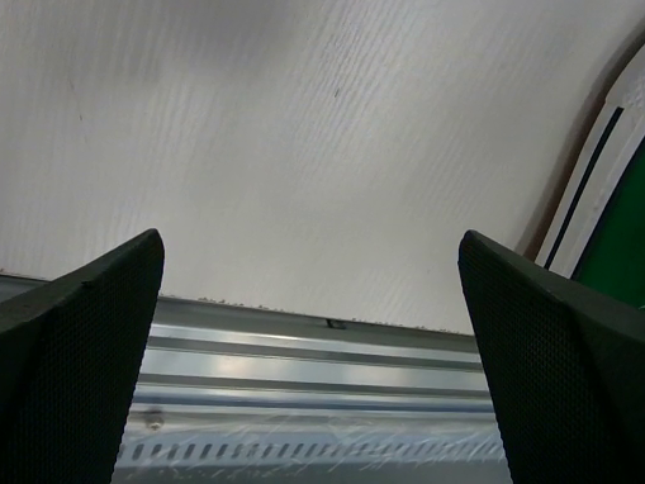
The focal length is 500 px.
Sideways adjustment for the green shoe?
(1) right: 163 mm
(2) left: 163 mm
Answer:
(1)
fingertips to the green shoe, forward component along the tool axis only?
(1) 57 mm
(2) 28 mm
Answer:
(1)
